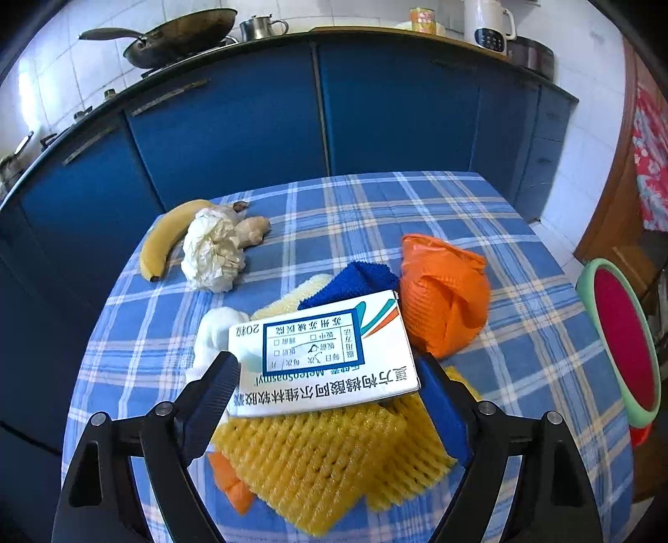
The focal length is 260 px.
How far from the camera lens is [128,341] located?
200 millimetres

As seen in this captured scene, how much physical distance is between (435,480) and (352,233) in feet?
0.752

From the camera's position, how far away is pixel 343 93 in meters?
0.420

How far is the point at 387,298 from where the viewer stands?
0.120m

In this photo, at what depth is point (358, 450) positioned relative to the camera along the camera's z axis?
0.101m

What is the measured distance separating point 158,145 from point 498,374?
1.968ft

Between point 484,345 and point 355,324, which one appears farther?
point 484,345

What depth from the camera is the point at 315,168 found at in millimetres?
532

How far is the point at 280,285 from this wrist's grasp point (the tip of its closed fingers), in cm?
11.2

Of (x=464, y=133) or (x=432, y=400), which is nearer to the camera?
(x=432, y=400)

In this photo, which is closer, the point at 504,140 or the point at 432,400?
the point at 432,400

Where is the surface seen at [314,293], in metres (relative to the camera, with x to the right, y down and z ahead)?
(-0.010, 0.006, 0.188)

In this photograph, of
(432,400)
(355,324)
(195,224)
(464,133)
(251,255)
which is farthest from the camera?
(464,133)

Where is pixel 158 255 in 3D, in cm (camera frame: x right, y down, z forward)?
(-19.8, -3.5, 25.1)

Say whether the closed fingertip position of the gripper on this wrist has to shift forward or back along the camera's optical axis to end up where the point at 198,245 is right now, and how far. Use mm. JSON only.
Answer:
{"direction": "forward", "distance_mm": 59}

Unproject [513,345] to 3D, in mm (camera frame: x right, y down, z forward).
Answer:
(146, 47, 161)

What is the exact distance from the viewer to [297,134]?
46.0 cm

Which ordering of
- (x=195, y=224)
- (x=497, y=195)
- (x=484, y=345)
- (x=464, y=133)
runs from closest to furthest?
(x=484, y=345)
(x=195, y=224)
(x=497, y=195)
(x=464, y=133)

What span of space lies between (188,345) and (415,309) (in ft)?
0.596

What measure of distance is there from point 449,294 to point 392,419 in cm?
8.2

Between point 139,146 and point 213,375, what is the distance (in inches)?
20.12

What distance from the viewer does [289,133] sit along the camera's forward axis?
0.452 metres

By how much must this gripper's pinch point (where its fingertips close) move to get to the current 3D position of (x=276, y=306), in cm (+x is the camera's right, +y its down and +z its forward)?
(-3.7, -1.9, 5.4)

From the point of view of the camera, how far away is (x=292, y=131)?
452mm

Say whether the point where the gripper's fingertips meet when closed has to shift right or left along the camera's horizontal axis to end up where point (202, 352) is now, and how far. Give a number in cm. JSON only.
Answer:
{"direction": "left", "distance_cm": 7.8}

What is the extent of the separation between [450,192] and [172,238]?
1.215ft

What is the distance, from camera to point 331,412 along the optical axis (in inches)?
4.38
